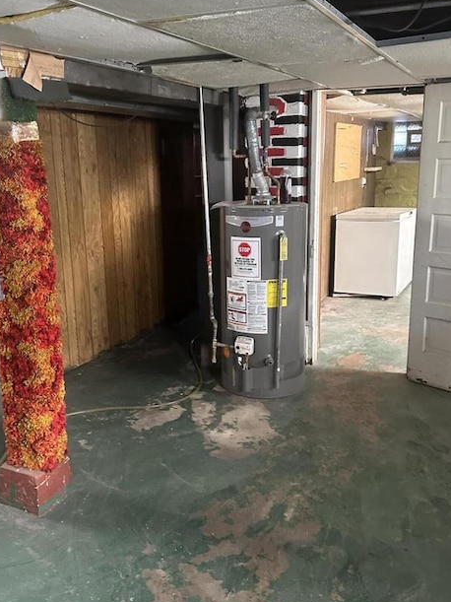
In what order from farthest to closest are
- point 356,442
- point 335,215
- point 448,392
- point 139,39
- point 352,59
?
point 335,215 → point 448,392 → point 356,442 → point 352,59 → point 139,39

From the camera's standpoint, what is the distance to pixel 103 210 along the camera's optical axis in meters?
4.30

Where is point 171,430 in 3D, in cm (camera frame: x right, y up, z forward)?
(-31, -75, 319)

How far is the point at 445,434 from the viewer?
10.1ft

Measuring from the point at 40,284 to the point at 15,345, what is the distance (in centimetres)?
30

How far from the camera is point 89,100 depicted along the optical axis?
3155 millimetres

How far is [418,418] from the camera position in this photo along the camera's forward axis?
10.7ft

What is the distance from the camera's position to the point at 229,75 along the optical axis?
2.90 metres

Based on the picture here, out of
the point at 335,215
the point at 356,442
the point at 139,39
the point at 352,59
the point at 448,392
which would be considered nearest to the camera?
the point at 139,39

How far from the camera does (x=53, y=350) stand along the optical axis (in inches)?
96.8

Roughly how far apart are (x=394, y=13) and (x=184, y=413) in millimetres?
2481

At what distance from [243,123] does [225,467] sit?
7.52ft

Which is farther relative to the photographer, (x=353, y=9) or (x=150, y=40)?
(x=353, y=9)

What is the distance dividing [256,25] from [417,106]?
156 inches

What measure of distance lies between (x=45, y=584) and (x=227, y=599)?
693 mm

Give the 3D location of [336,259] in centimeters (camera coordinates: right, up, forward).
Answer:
(120, 45, 586)

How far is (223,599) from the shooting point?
199 centimetres

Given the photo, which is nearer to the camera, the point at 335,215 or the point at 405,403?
the point at 405,403

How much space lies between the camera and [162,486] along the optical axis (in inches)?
104

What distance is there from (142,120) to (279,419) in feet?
9.16

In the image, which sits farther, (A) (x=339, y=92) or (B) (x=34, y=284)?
(A) (x=339, y=92)

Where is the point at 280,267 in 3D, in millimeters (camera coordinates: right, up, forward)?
(337, 208, 3352)

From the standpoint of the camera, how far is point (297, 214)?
341cm
